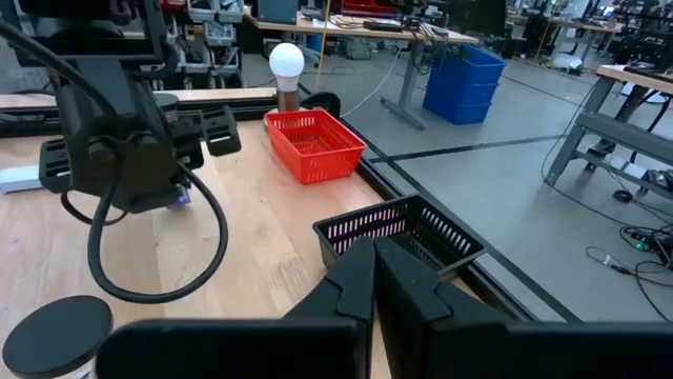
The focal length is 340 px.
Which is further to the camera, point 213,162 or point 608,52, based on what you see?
point 608,52

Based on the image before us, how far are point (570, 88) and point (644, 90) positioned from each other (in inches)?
103.83

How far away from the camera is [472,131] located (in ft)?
9.872

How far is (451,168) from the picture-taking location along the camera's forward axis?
237.8cm

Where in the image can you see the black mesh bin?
[405,234]

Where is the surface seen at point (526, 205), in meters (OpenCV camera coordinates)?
(1.173, 0.082, 2.107)

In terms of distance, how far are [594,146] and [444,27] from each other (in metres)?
1.567

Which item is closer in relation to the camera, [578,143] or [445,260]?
[445,260]

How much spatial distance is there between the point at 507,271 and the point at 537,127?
7.451 feet

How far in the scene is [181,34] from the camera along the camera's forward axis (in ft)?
6.603

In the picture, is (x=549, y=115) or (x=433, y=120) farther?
(x=549, y=115)

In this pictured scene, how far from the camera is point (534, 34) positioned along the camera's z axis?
533.6cm

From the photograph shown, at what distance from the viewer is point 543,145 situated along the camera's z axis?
293.4 centimetres

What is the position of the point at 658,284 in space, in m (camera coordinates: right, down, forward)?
(1.565, 0.448, 1.648)

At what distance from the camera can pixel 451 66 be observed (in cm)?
298.1

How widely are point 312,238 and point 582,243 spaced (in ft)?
6.553

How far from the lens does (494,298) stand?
351 mm

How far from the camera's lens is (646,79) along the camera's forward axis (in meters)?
1.787
